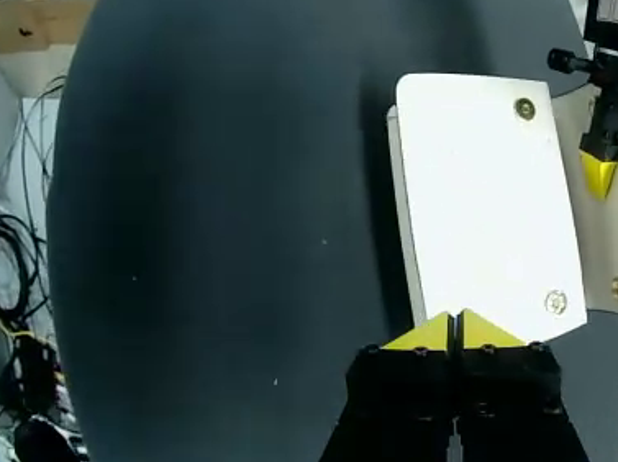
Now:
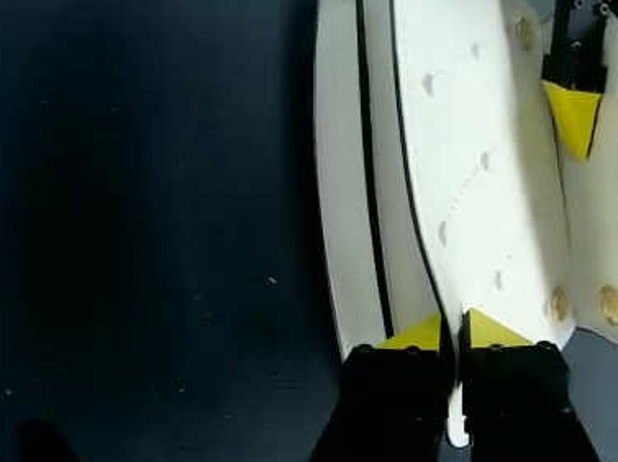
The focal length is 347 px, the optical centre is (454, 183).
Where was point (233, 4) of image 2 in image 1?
[315, 78]
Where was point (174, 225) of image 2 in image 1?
[274, 203]
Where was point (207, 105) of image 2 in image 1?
[299, 140]
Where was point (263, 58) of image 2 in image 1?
[333, 115]
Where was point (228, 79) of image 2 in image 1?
[312, 126]
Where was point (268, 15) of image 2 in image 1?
[336, 87]
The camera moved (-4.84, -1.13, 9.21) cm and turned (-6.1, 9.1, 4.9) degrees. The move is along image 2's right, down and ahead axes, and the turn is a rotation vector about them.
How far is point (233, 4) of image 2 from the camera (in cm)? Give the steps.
In image 1: (315, 78)
Lens distortion: too large to triangulate
Estimated depth ≈ 11.9 cm
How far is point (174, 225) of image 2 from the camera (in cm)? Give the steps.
In image 1: (274, 203)
Lens distortion: too large to triangulate
Estimated depth ≈ 9.2 cm
